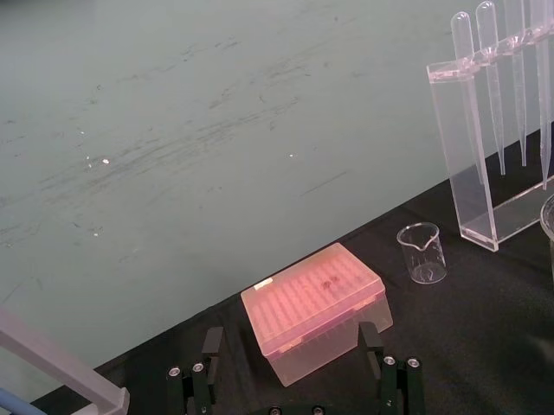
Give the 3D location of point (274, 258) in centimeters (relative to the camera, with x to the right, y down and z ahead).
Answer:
(-1.1, 10.7, 72.8)

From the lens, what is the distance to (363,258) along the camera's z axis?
421 millimetres

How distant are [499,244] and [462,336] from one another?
0.378 ft

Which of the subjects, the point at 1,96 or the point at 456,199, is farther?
the point at 1,96

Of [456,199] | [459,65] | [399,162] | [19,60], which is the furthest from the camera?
[399,162]

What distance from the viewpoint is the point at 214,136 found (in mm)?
613

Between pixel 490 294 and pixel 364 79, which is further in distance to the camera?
pixel 364 79

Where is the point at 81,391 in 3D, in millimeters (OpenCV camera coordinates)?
(-198, 184, 339)

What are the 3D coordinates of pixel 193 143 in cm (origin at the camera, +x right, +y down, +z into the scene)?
(-15.2, -11.4, 60.6)

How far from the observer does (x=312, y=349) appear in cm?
29.2

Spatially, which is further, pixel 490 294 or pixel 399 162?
pixel 399 162

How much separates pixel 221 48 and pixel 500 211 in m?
0.482

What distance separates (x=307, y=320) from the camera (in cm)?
28.7

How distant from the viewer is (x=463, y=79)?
284 millimetres

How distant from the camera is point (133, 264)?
0.641m

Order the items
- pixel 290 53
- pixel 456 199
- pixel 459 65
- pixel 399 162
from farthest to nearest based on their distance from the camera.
1. pixel 399 162
2. pixel 290 53
3. pixel 456 199
4. pixel 459 65

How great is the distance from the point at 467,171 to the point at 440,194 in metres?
0.159

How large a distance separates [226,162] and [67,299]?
38.6 centimetres

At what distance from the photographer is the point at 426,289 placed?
1.084ft

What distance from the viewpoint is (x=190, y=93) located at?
1.905 ft

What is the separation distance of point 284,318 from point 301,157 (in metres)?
0.427

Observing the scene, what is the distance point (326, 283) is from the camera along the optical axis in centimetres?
31.8

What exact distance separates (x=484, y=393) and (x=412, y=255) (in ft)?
0.431
